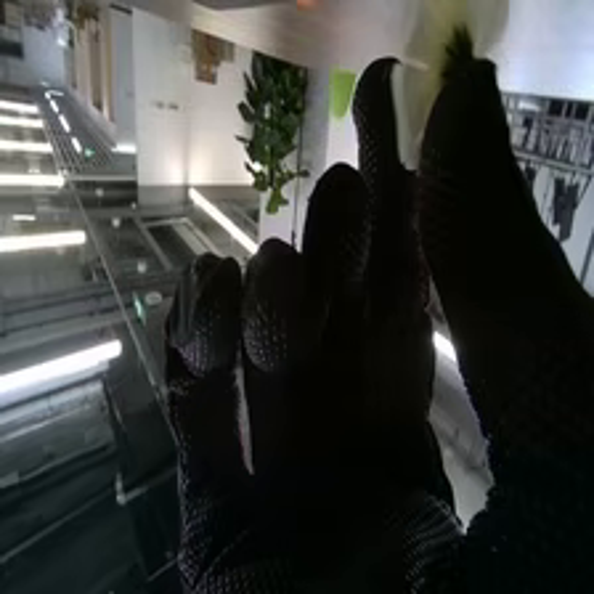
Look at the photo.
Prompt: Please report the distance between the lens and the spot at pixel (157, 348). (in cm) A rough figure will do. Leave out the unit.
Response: 377

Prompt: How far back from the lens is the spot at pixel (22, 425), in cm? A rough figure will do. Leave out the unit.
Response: 285

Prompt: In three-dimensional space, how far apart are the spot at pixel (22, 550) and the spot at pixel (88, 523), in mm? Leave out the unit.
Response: 411

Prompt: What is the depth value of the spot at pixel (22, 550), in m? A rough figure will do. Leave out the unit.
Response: 2.30

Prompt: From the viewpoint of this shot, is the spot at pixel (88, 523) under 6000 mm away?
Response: Yep.

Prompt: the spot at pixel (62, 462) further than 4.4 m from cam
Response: Nope.

